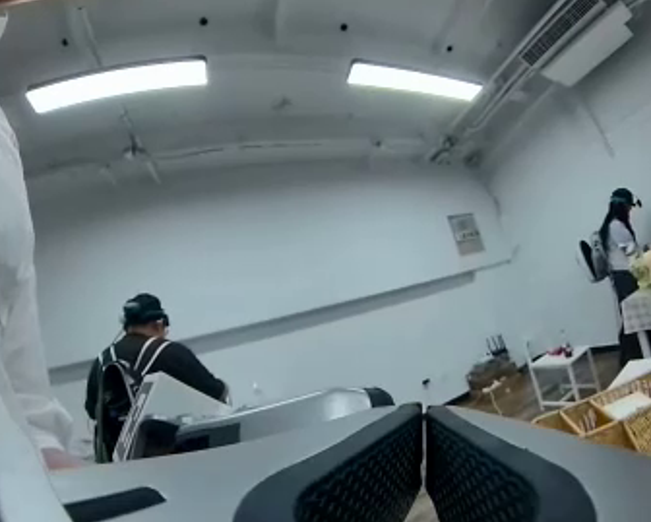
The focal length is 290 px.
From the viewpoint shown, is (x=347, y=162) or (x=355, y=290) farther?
(x=347, y=162)

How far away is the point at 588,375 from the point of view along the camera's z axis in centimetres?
183.5

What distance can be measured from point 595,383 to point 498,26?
3344mm

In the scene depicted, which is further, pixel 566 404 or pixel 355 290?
pixel 355 290

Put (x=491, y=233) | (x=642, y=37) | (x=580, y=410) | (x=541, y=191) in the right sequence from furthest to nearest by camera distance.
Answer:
(x=491, y=233) > (x=541, y=191) > (x=642, y=37) > (x=580, y=410)

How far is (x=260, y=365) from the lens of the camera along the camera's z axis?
105.63 inches

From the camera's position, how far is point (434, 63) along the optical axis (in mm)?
2400

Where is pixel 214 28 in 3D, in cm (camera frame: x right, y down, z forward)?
(-92.1, -164.5, 188.5)

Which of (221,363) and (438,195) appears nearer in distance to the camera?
(221,363)

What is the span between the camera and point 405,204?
131.40 inches

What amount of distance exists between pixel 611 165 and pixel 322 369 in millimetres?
3485

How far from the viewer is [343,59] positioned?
2.199 metres

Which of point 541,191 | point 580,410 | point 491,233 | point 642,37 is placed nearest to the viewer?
point 580,410

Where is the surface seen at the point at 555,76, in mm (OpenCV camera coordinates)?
(1979, -1773, 1873)

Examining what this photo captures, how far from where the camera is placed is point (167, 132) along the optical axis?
2.712 m

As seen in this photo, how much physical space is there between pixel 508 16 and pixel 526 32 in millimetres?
330

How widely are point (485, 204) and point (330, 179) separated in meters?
2.129

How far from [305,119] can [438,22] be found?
1.569m

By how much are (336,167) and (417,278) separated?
1559 millimetres

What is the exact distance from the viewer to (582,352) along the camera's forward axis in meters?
1.563

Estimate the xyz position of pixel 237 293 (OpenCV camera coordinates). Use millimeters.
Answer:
(-816, 298, 2805)

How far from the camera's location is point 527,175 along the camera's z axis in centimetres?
290.7

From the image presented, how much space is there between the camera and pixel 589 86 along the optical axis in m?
1.880
